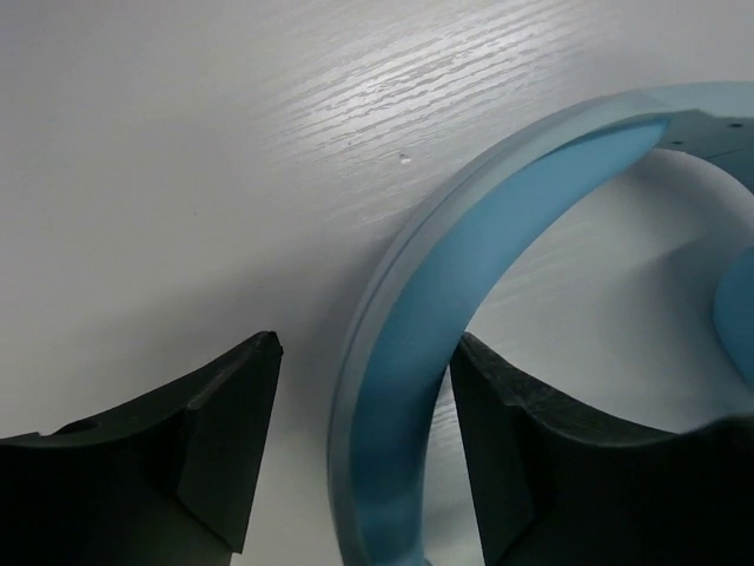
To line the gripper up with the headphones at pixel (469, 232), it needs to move 2.8 cm right.
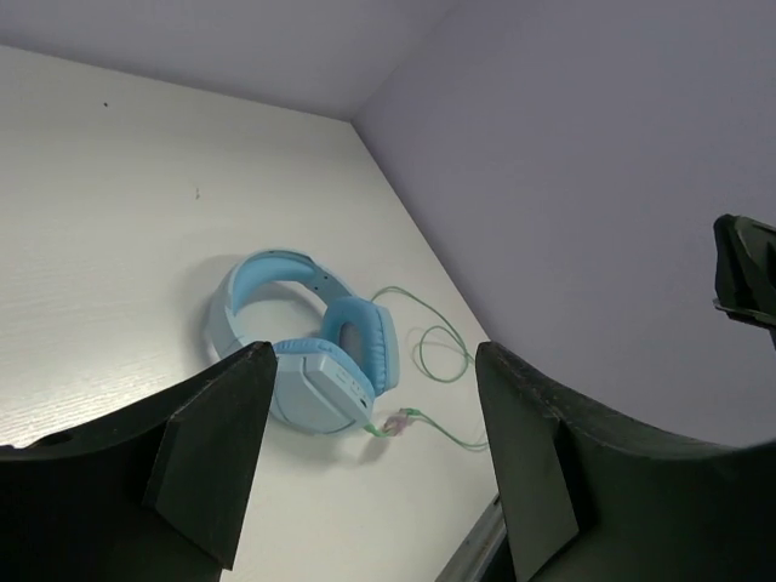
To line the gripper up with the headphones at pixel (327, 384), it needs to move 5.1 cm left.
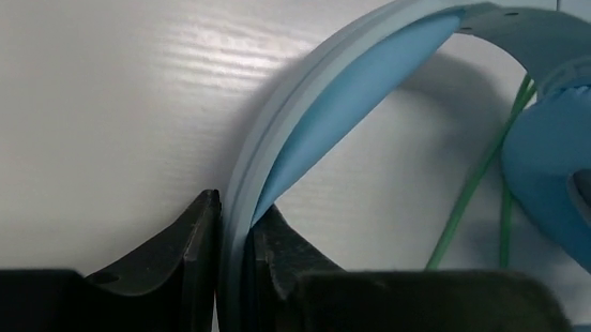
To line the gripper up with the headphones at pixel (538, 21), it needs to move 9.5 cm right.
